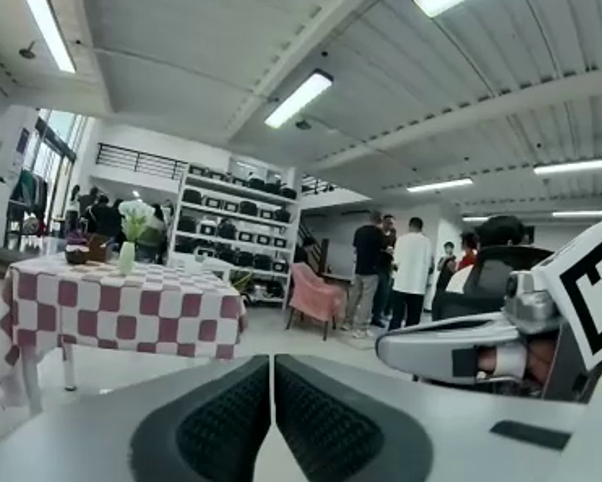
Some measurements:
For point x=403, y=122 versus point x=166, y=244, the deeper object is point x=166, y=244.
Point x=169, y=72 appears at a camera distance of 2.32 m.
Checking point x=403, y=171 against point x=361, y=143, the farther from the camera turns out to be point x=403, y=171.
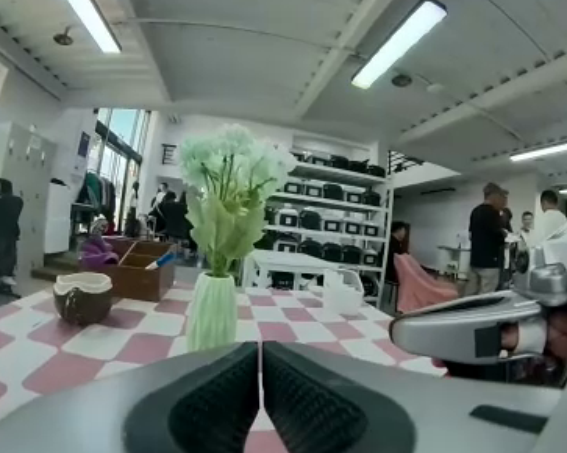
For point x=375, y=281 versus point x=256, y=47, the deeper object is point x=375, y=281.
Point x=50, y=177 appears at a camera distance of 2.27 m.
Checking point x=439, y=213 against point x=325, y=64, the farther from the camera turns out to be point x=439, y=213.
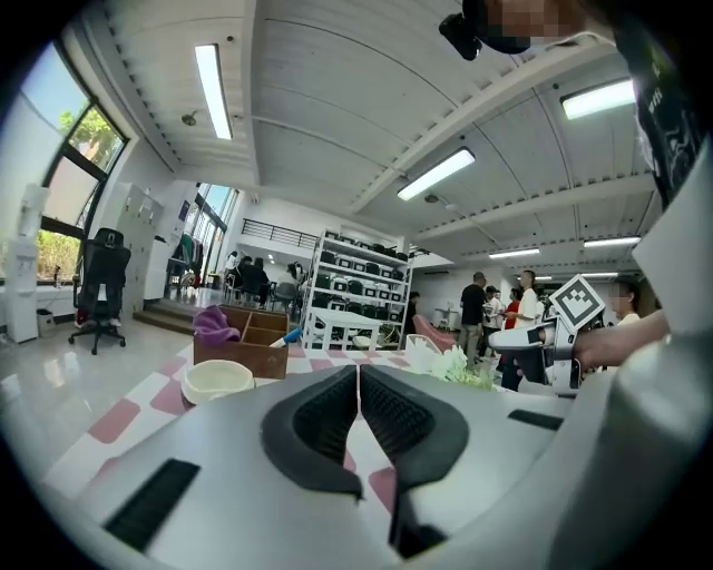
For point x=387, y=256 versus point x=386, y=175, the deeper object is point x=387, y=256.
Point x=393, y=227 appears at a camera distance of 3.84 m.
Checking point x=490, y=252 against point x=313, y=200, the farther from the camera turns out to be point x=490, y=252.
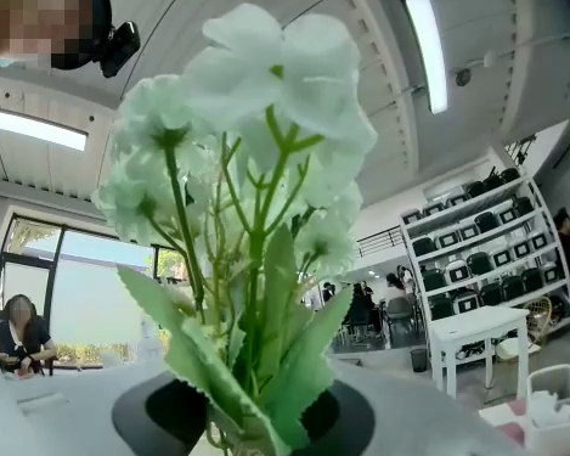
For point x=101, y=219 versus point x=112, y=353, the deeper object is point x=101, y=219.
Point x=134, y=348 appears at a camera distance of 1.87 m.
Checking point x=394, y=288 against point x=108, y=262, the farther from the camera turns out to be point x=394, y=288.
